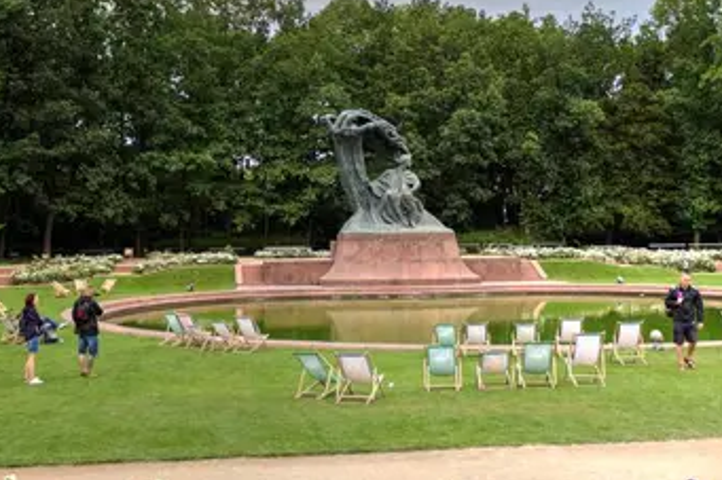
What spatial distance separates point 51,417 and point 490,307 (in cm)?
1651

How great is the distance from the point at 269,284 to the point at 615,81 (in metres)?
33.2

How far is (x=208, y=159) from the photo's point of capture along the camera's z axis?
47872 millimetres

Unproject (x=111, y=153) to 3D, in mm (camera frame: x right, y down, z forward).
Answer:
(-13326, -4645, 47902)

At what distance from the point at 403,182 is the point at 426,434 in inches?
917

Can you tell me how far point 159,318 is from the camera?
24.6m

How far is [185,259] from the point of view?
1469 inches

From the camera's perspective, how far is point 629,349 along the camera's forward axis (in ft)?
54.7

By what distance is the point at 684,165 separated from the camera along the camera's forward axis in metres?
52.4

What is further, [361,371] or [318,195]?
[318,195]

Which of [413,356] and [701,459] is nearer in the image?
[701,459]

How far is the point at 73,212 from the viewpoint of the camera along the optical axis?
4567 cm

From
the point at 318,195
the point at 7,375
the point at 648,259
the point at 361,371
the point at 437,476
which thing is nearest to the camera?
the point at 437,476

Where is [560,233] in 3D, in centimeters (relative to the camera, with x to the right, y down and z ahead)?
(1161, -38, 5234)

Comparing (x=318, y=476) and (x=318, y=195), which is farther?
(x=318, y=195)

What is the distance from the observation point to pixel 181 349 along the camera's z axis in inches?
693

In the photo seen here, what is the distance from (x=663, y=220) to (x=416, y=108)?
15.9m

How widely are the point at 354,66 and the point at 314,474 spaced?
4561cm

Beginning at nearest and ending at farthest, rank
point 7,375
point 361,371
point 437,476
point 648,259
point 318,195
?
1. point 437,476
2. point 361,371
3. point 7,375
4. point 648,259
5. point 318,195

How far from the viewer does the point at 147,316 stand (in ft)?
82.1

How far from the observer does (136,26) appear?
169 ft

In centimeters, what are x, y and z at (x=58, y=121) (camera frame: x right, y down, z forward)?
(-1536, -603, 4552)

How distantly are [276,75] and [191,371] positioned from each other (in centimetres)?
3776
